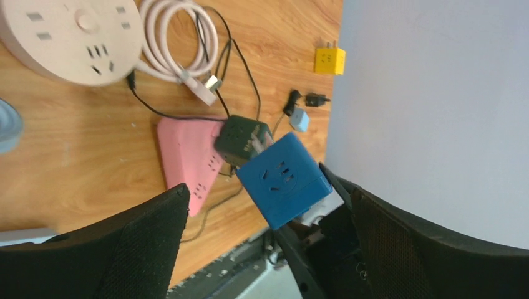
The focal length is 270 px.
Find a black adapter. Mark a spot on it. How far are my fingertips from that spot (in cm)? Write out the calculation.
Where the fingertips would meet: pixel (268, 185), depth ≈ 14.9 cm
Black adapter: pixel (243, 131), depth ≈ 35.1 cm
Ahead = object depth - fingertip depth = 35.1 - 14.9 = 20.2 cm
Right of the fingertips ≈ -3.3 cm
Down from the fingertips ≈ -4.6 cm
Straight-line distance = √(ahead² + right² + down²) = √(20.2² + (-3.3)² + (-4.6)²) = 21.0 cm
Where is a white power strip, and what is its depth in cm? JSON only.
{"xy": [74, 38], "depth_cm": 20.9}
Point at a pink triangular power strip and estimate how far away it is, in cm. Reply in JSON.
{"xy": [191, 160], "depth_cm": 32.1}
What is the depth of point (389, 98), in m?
0.794
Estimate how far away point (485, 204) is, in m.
0.709
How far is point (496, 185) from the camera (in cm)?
69.1
